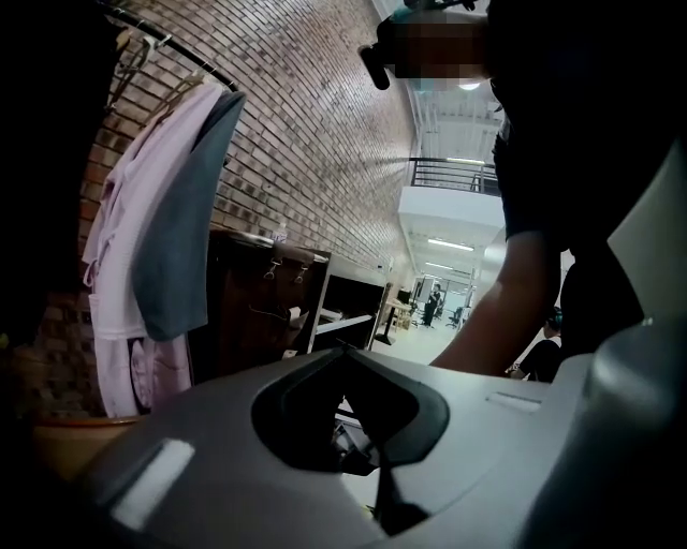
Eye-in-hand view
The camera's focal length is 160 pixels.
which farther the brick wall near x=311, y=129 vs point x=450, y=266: point x=450, y=266
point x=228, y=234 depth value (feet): 1.1
